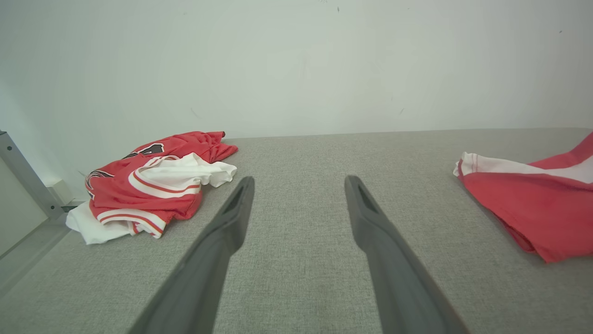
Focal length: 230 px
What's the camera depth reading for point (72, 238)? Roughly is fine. Measured from the camera, point (72, 238) is 0.28 m away.
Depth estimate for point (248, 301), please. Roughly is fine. Point (248, 301) has a depth from the camera of 0.20 m.
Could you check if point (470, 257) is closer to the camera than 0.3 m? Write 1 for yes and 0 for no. 1
